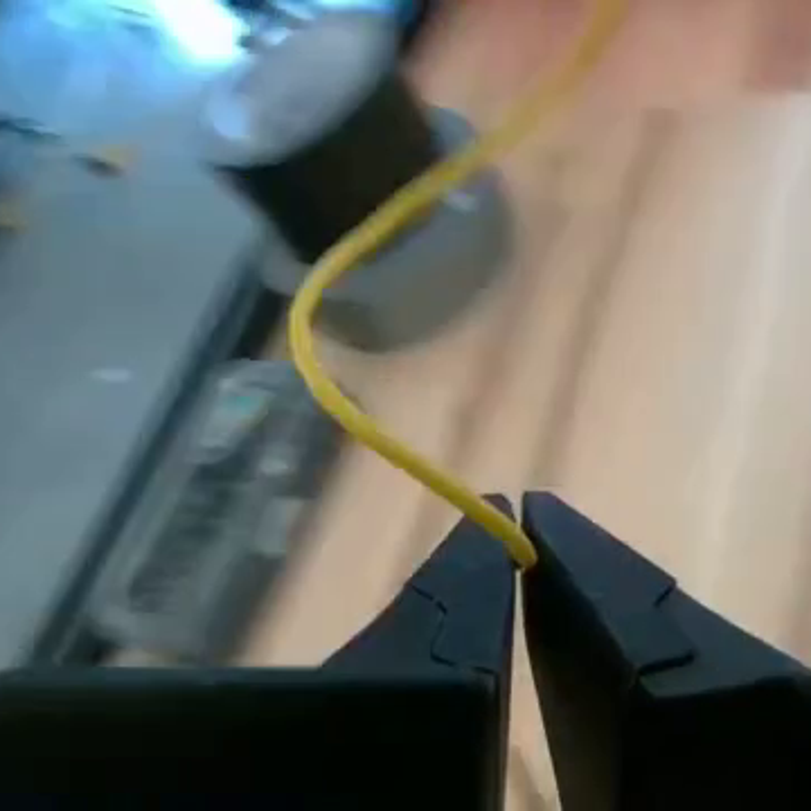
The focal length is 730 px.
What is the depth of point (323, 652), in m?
0.327
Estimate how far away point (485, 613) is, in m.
0.068
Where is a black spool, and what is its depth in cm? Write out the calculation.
Position in the image: (318, 134)
Endpoints: (240, 190), (394, 65)
Size in the image = sqrt((394 - 240)^2 + (190 - 65)^2) = 198 px
True size ≈ 9.0 cm
Depth = focal length * true size / size in the image = 730 * 9.0 / 198 = 33.2 cm
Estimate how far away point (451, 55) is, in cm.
52.8
